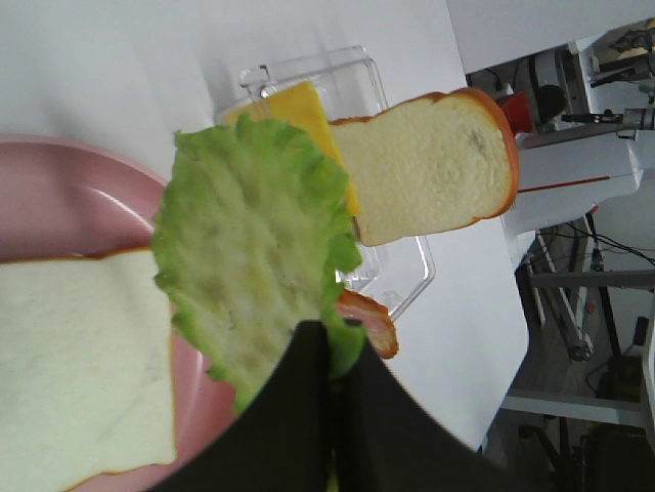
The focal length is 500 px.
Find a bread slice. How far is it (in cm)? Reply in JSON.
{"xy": [433, 163], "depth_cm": 36.5}
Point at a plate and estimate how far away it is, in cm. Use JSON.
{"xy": [74, 199], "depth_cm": 24.3}
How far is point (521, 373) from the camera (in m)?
2.517
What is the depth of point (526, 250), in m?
2.158
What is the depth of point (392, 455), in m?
0.066
